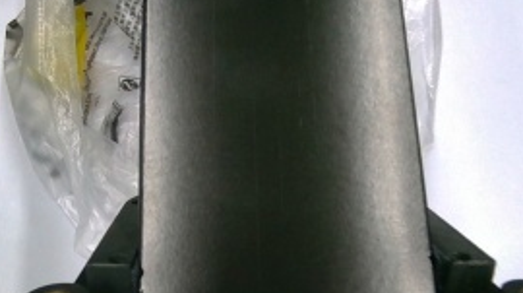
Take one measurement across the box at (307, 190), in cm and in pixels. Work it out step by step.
Actual size: about 5.1 cm
Opposite edges: (142, 190), (423, 190)
Size in pixels = 423 - 142 = 281 px
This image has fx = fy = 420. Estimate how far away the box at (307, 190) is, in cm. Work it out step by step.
Distance = focal length * actual size / size in pixels = 420 * 5.1 / 281 = 7.6 cm
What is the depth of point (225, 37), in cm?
8.5
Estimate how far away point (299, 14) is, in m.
0.086
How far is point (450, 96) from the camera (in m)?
0.320
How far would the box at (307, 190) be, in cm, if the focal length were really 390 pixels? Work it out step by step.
Distance = focal length * actual size / size in pixels = 390 * 5.1 / 281 = 7.1 cm
